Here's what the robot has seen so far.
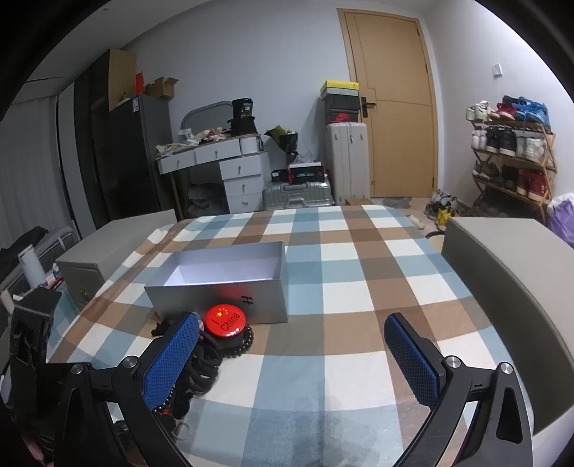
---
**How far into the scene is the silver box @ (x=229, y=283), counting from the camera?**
Approx. 23.0 cm

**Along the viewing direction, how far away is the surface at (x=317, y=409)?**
Approx. 15.5 cm

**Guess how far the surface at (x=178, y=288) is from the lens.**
Approx. 23.2 cm

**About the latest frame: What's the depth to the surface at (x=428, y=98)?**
Approx. 153.1 cm

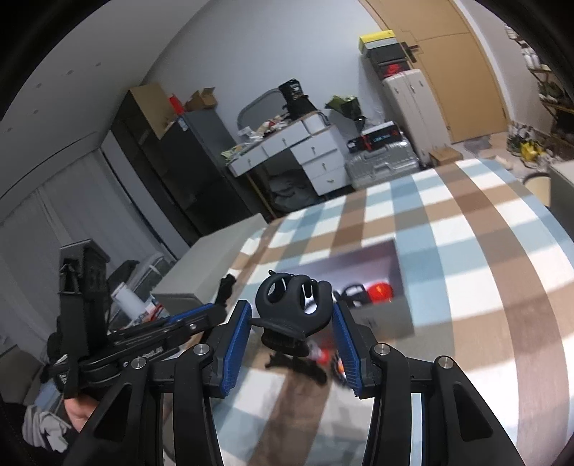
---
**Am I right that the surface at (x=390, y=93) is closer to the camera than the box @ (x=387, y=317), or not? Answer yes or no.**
No

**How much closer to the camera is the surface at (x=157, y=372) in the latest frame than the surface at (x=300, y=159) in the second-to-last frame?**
162.1 cm

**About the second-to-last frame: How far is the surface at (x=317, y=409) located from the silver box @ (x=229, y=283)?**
Approx. 15.4 cm

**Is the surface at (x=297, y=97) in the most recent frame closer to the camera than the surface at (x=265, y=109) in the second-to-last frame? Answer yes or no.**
Yes

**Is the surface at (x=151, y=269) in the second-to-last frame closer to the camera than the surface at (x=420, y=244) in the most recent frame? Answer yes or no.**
No

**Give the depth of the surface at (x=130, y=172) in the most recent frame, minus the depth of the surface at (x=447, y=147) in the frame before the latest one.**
62.2 cm

